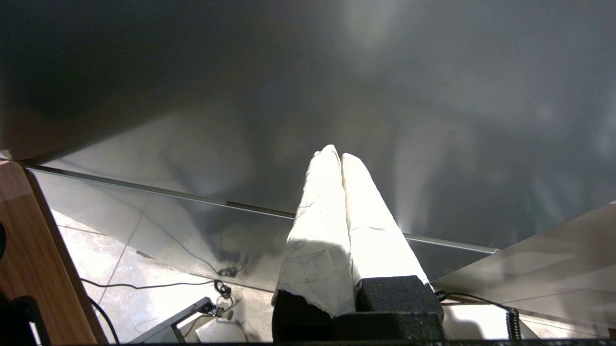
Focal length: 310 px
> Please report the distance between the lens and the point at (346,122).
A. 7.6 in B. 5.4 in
A. 7.6 in
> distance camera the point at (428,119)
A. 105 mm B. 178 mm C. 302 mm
B. 178 mm
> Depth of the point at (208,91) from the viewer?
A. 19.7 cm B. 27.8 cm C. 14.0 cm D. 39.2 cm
A. 19.7 cm
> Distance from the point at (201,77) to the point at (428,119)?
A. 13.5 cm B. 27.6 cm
A. 13.5 cm
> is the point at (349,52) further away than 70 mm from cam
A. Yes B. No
A. Yes
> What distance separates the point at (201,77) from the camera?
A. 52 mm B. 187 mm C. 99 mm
B. 187 mm
